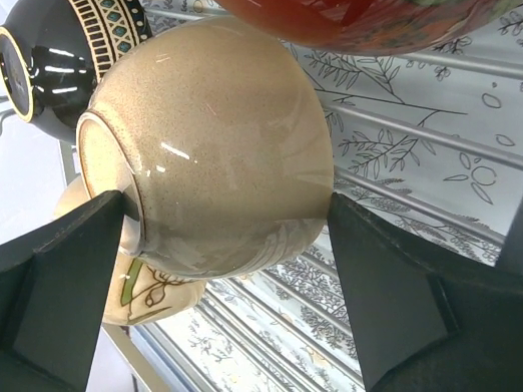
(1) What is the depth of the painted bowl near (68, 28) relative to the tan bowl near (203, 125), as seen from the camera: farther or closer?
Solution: farther
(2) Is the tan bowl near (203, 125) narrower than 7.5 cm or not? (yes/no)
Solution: no
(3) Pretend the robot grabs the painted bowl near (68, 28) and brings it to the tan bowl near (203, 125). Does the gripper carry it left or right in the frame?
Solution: right
